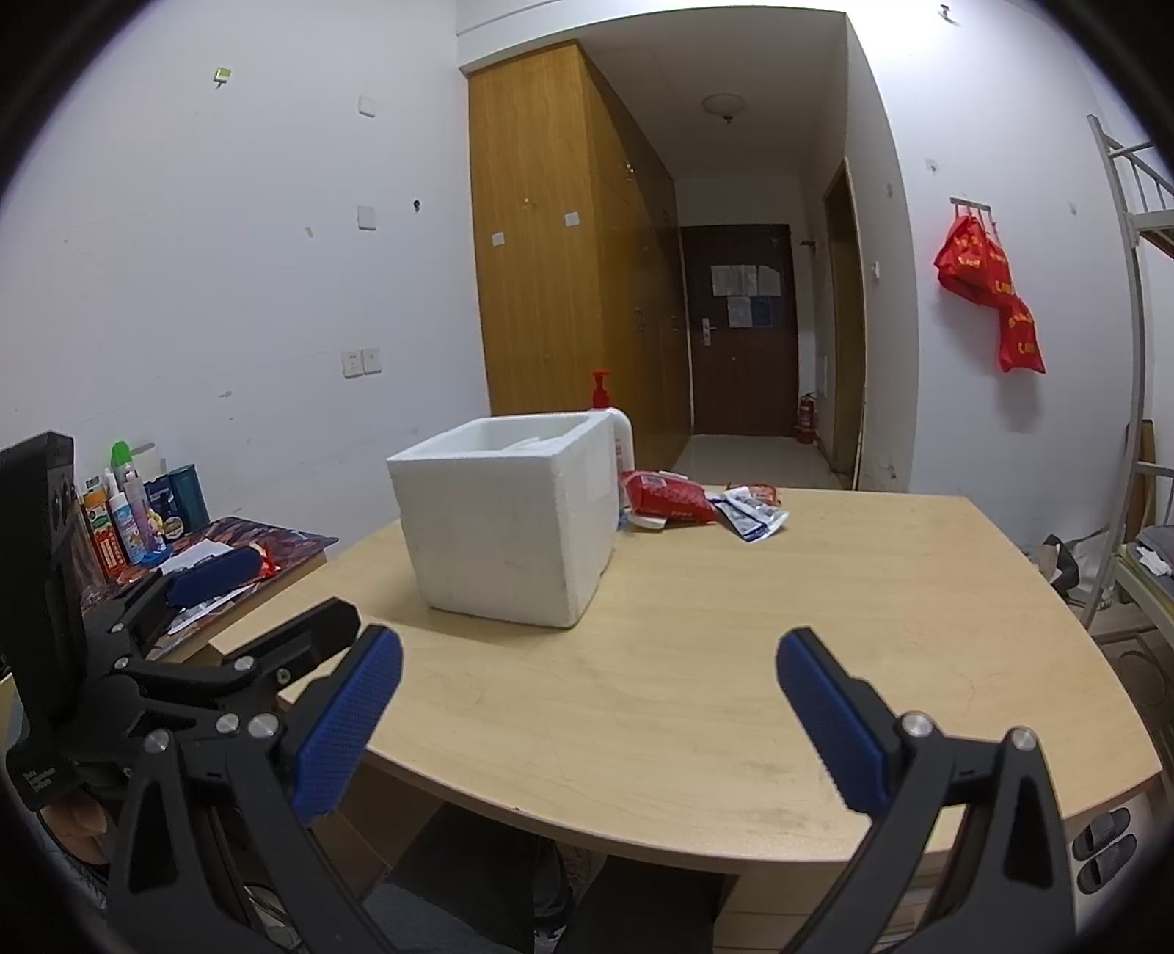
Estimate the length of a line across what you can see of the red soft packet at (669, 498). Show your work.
True size: about 6.1 cm
Endpoints: (667, 520), (672, 474)
Size in the image = sqrt((672 - 667)^2 + (520 - 474)^2) = 46 px
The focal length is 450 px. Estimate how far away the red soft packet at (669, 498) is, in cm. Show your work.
Depth = focal length * true size / size in the image = 450 * 6.1 / 46 = 59.7 cm
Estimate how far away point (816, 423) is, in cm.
358.8
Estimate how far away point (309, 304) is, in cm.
106.1
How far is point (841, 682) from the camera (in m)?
0.080
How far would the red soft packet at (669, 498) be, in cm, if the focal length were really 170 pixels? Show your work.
Depth = focal length * true size / size in the image = 170 * 6.1 / 46 = 22.5 cm
